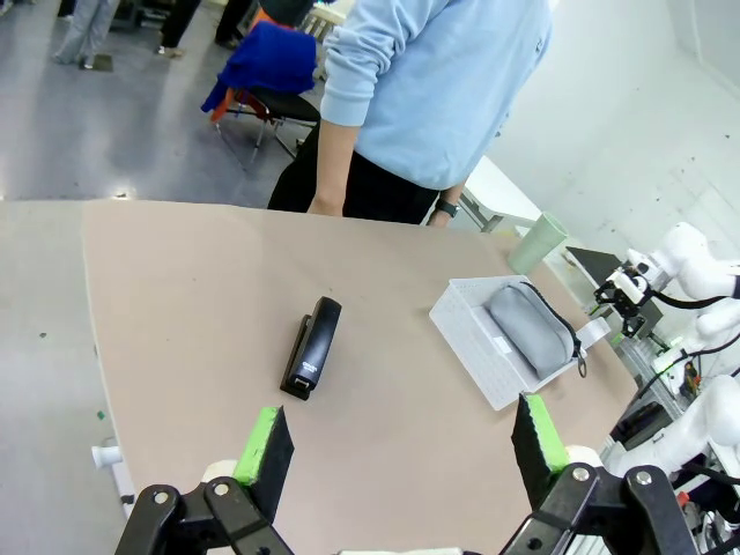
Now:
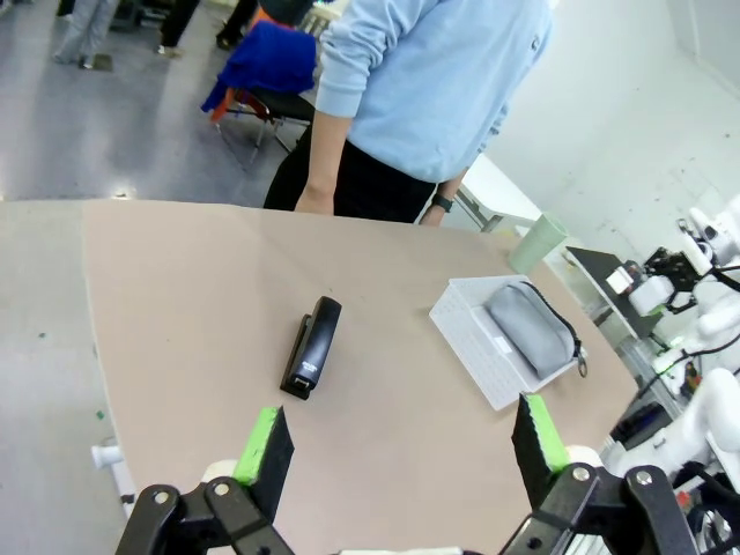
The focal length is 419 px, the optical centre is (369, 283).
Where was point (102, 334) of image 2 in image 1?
[103, 335]
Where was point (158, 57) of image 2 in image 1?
[159, 57]
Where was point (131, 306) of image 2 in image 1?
[131, 307]
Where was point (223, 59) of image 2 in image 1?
[223, 59]
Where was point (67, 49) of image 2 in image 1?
[68, 49]
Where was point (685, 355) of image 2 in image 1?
[684, 355]
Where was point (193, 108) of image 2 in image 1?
[193, 108]
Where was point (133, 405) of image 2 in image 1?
[134, 405]
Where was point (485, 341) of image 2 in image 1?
[484, 341]
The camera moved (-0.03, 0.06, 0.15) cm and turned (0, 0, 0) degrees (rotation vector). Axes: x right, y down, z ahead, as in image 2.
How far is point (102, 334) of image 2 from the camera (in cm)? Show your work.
Same point in image 1: (103, 335)
Lens distortion: too large to triangulate
Depth: about 35.0 cm
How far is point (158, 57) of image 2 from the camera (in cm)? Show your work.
Same point in image 1: (159, 57)
Lens distortion: too large to triangulate
Depth: about 274.8 cm
